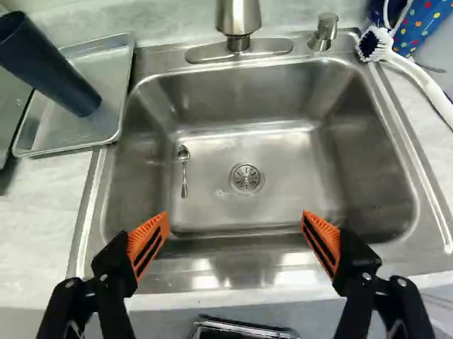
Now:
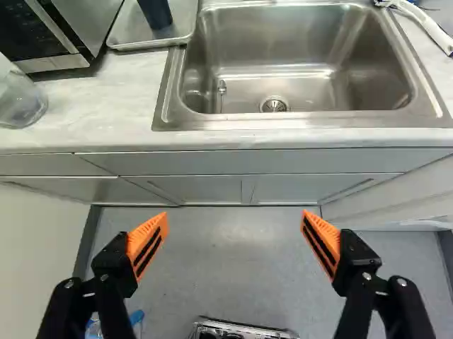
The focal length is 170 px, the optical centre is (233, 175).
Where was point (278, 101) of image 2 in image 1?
[250, 166]
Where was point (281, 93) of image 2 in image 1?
[252, 156]
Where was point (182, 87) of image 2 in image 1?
[108, 211]
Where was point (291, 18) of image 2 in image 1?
[256, 79]
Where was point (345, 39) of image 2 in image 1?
[323, 96]
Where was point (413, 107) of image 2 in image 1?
[415, 236]
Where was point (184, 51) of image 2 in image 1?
[114, 149]
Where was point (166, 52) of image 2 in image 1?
[90, 154]
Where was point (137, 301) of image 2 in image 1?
out of view
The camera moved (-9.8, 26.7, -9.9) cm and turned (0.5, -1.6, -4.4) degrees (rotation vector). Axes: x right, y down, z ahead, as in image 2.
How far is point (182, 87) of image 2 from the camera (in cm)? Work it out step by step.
Match in image 1: (108, 211)
Lens distortion: small
Corrected for the turn = (108, 211) rotated by (-0.5, 1.6, 4.4) degrees = (113, 202)
Shift in y = 202 - 87 = 115 px
Pixels from centre = 202 - 175 = 27 px
Depth = (focal length * move down - pixels from centre * move ahead) / shift = (170 * 26.7 - 27 * (-9.9)) / 115 = (4539 - (-267.3)) / 115 = 4806.3 / 115 = 41.8 cm
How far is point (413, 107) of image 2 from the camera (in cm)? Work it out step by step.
Match in image 1: (415, 236)
Lens distortion: too large to triangulate
Depth ~ 35.2 cm
